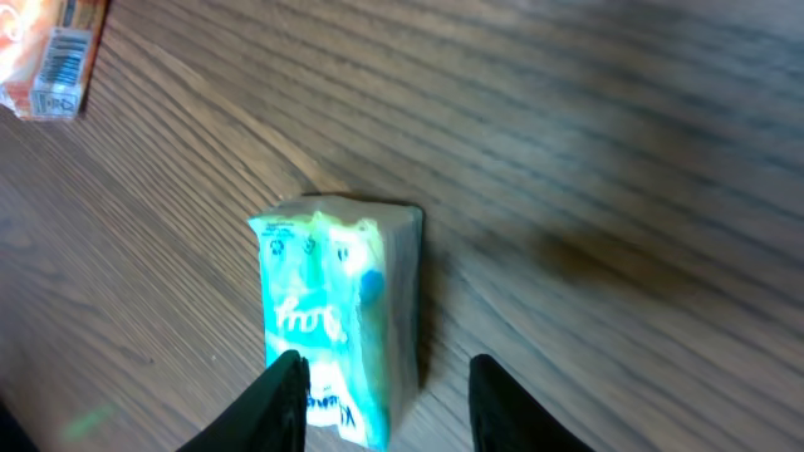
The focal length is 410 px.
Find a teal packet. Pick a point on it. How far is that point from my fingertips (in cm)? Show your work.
Where the fingertips would meet: at (397, 374), depth ~ 9.5 cm
Teal packet: at (336, 313), depth ~ 11.4 cm
Ahead = object depth - fingertip depth = 11.4 - 9.5 = 1.9 cm
Right of the fingertips ~ -1.7 cm
Down from the fingertips ~ -1.0 cm
Straight-line distance = sqrt(ahead**2 + right**2 + down**2) = sqrt(1.9**2 + (-1.7)**2 + (-1.0)**2) = 2.7 cm
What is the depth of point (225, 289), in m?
0.180
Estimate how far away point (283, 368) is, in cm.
8.2
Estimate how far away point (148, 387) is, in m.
0.231
